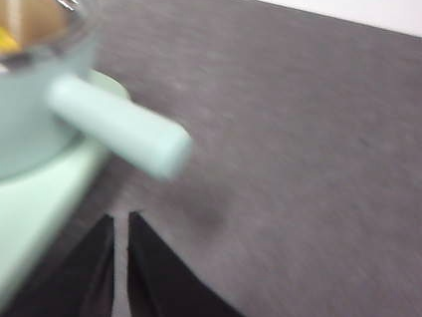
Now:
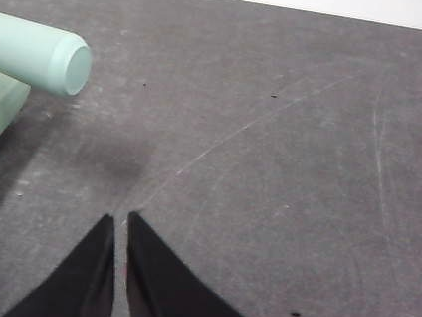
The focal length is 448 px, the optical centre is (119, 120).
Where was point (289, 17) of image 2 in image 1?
[391, 42]
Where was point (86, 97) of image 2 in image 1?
hidden
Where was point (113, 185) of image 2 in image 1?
[193, 233]
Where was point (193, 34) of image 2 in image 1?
[284, 60]
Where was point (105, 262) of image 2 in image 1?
on the gripper
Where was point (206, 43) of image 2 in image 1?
[297, 72]
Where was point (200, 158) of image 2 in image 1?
[280, 210]
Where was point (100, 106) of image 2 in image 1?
hidden
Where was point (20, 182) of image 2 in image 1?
hidden
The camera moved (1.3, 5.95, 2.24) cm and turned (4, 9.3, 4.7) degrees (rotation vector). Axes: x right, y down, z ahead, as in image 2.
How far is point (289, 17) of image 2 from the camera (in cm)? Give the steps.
In image 1: (391, 42)
Lens distortion: small
Without the rotation = (391, 42) rotated by (-4, -9.3, -4.7) degrees = (292, 61)
Disparity in y = 61 − 17 = 44 px
Pixels from centre = 61 − 120 = -59 px
Depth = (focal length × move down − pixels from centre × move ahead) / disparity = (448 × 5.95 − (-59) × 2.24) / 44 = (2665.6 − (-132.16)) / 44 = 2797.76 / 44 = 63.6 cm
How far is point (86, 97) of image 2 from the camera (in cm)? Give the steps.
In image 1: hidden, so can't triangulate
Depth ≈ 40.6 cm
